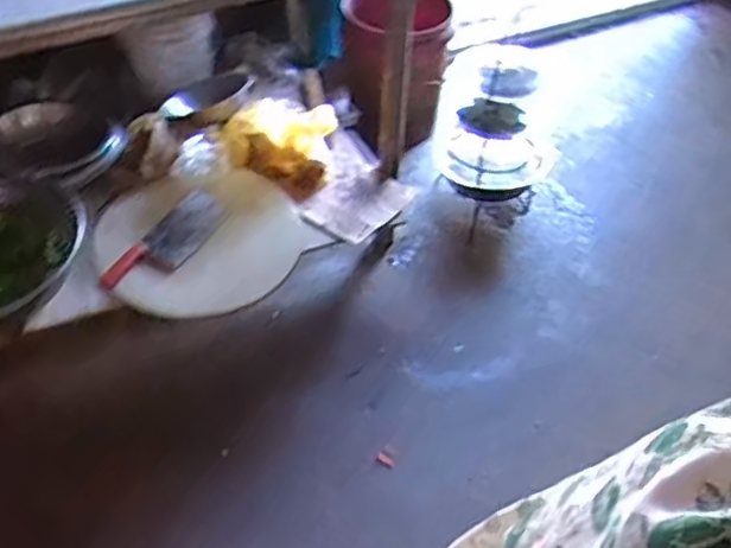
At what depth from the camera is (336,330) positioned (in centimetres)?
199.2

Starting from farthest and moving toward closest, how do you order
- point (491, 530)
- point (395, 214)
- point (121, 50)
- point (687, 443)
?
point (121, 50)
point (395, 214)
point (491, 530)
point (687, 443)

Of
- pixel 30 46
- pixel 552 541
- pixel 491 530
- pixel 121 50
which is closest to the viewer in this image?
pixel 552 541

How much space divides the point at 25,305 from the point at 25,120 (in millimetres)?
527

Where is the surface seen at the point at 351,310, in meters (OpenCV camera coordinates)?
(-0.036, 0.095, 2.019)

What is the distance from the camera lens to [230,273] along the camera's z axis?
1639 millimetres

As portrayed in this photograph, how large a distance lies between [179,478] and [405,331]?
2.556 feet

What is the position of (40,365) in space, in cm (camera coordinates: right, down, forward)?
(-64.9, 18.4, 153.3)

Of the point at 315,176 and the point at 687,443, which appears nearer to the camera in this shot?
the point at 687,443

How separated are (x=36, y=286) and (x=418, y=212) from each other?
99.0 centimetres

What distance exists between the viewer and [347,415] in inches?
65.38

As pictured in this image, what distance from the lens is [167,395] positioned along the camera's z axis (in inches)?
63.54

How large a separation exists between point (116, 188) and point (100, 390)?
0.432m

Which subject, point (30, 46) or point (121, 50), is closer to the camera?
point (30, 46)

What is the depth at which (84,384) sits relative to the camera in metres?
1.565

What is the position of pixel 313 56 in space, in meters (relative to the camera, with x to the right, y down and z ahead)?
(-0.163, -0.687, 2.421)

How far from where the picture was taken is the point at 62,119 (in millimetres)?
1953

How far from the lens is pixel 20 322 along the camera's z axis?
1520 mm

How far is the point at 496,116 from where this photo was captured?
2125 millimetres

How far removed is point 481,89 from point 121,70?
986 millimetres

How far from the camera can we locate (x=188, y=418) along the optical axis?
1.594 m

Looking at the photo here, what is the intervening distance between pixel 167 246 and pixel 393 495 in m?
0.699

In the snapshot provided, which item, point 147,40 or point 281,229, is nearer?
point 281,229
